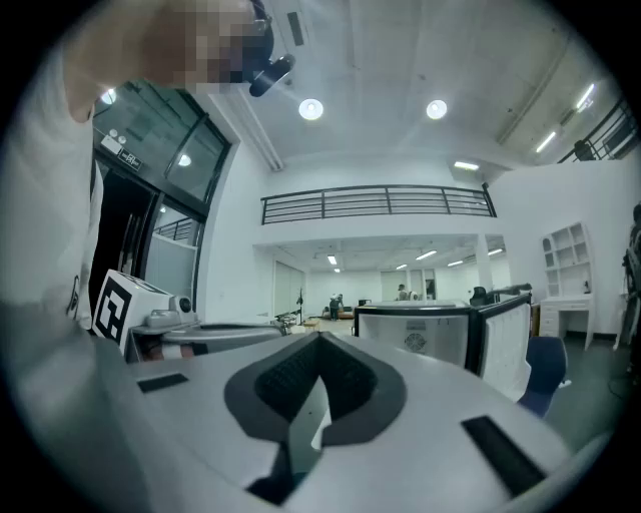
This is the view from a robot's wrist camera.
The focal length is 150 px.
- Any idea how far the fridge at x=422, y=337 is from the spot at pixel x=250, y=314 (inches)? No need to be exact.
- Around 138 in.
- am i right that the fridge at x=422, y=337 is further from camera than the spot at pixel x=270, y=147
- nope
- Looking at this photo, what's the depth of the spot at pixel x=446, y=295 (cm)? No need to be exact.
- 614 cm, roughly.
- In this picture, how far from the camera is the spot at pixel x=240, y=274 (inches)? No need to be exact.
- That's 116 in.
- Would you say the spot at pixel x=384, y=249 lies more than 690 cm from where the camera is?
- nope
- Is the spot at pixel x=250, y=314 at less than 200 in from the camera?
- yep
